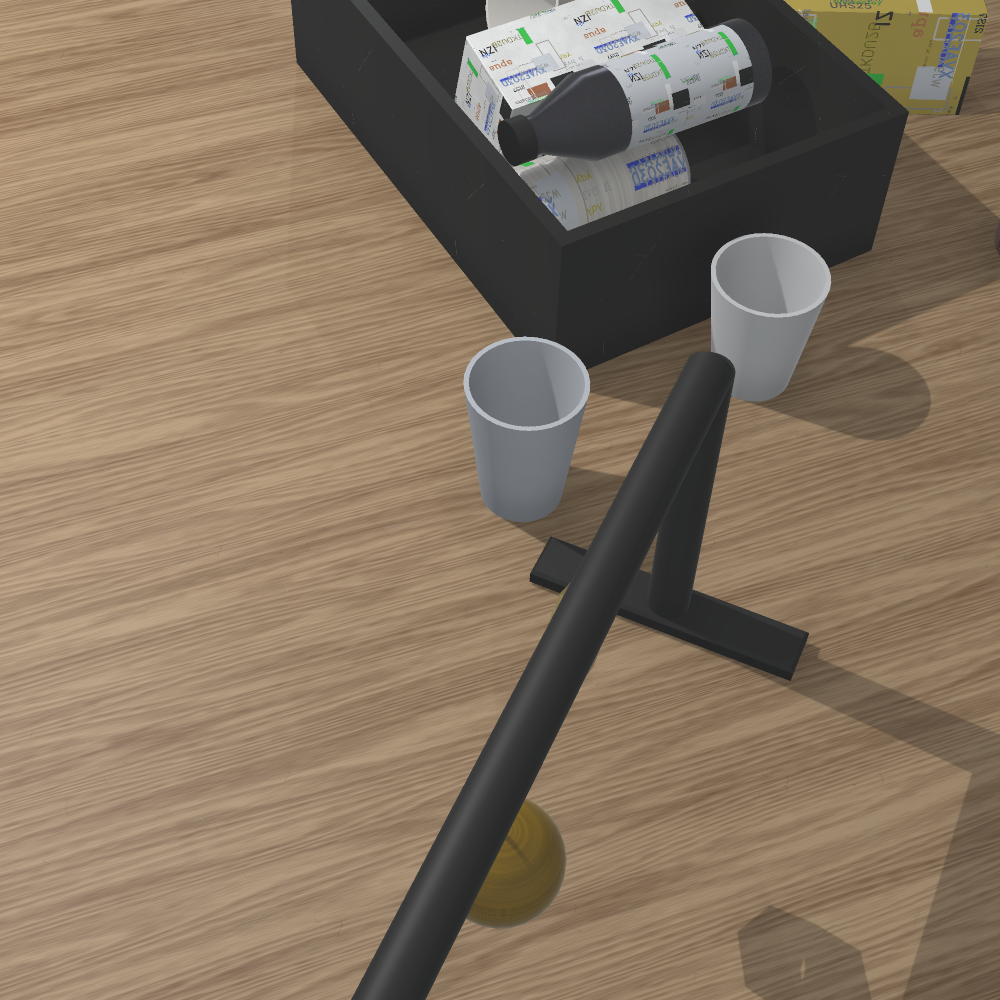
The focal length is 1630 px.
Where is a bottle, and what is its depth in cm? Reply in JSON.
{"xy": [644, 96], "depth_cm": 104.5}
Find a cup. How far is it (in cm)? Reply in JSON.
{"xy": [765, 287], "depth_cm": 103.8}
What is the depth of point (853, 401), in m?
1.046
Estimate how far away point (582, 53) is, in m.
1.115
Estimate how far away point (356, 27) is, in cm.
111.0
